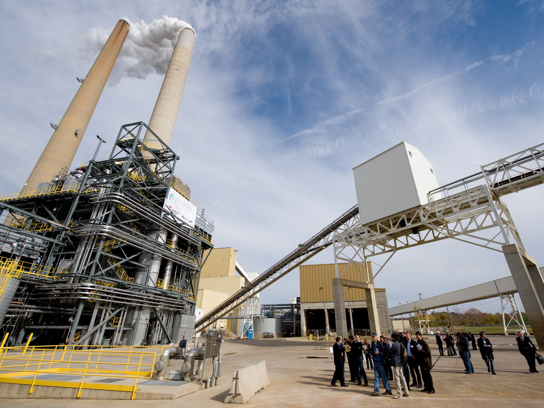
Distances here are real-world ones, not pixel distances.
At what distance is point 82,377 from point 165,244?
61.7 feet

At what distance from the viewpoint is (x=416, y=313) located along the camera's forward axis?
47.8 metres

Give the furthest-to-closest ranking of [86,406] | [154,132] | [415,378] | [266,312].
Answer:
[266,312], [154,132], [415,378], [86,406]

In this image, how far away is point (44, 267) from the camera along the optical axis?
23115 millimetres

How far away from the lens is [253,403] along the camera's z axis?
21.9 ft

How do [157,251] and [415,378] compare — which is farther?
[157,251]

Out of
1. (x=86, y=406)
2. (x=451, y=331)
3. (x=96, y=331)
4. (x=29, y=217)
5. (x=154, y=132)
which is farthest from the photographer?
(x=451, y=331)

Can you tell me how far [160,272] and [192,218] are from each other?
6.75 meters

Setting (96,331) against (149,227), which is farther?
(149,227)

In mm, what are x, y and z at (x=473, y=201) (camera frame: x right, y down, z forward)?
(14108, -139, 18232)

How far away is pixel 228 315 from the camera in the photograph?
5062 cm

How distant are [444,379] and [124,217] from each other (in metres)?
27.6

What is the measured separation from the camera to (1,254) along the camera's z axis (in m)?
22.9

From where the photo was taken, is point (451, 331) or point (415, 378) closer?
point (415, 378)

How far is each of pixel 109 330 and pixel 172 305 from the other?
217 inches

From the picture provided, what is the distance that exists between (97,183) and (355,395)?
2781 cm

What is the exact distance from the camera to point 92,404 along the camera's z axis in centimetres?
707

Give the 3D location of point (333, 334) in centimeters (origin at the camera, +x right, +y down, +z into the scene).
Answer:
(895, 1902, 3895)

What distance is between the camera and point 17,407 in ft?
22.5

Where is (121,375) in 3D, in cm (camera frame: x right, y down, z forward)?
(-570, 656, 1066)

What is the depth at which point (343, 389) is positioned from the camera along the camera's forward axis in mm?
8165

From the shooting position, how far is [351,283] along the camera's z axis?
23.0 meters

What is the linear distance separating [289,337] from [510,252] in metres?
41.0
